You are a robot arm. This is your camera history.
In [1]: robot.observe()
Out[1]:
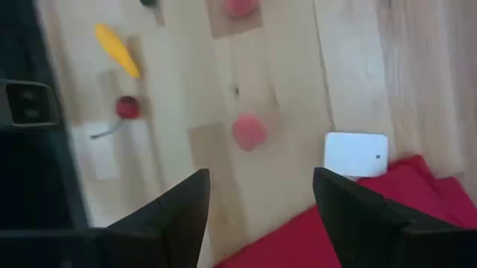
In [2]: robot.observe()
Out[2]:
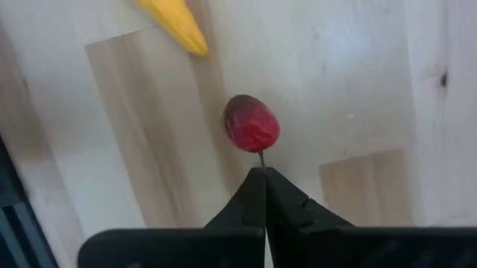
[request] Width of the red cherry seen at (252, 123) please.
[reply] roughly 0.9 inches
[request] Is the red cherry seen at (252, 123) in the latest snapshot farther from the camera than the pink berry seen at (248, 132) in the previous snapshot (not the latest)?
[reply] no
